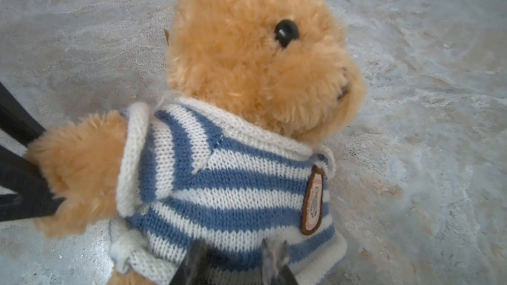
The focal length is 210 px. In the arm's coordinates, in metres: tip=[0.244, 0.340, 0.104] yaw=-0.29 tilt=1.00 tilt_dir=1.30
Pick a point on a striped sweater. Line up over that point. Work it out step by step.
Striped sweater: pixel (213, 179)
Where the gripper would land: (226, 251)
Gap right in the picture ~ -0.006 m
Gap up in the picture ~ 0.025 m
Picture right, in the arm's axes = (cos(yaw), sin(yaw)) = (cos(-0.29), sin(-0.29)) = (0.958, -0.286)
Picture up, in the arm's axes = (-sin(yaw), cos(yaw)) = (0.286, 0.958)
Move = gap right * picture right + gap up * picture up = -0.006 * (0.958, -0.286) + 0.025 * (0.286, 0.958) = (0.001, 0.026) m
Target = tip + move = (0.244, 0.340) + (0.001, 0.026) = (0.245, 0.366) m
Distance to move = sqrt(0.001**2 + 0.026**2) = 0.026 m
Already lined up (within 0.02 m)? 0.026 >= 0.02, so no
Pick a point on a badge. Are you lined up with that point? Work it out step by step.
Badge: pixel (312, 201)
Where the gripper would land: (226, 251)
Gap right in the picture ~ 0.047 m
Gap up in the picture ~ 0.022 m
Picture right, in the arm's axes = (cos(yaw), sin(yaw)) = (cos(-0.29), sin(-0.29)) = (0.958, -0.286)
Picture up, in the arm's axes = (-sin(yaw), cos(yaw)) = (0.286, 0.958)
Move = gap right * picture right + gap up * picture up = 0.047 * (0.958, -0.286) + 0.022 * (0.286, 0.958) = (0.051, 0.008) m
Target = tip + move = (0.244, 0.340) + (0.051, 0.008) = (0.295, 0.348) m
Distance to move = sqrt(0.051**2 + 0.008**2) = 0.052 m
Lined up (within 0.02 m)? 0.052 >= 0.02, so no
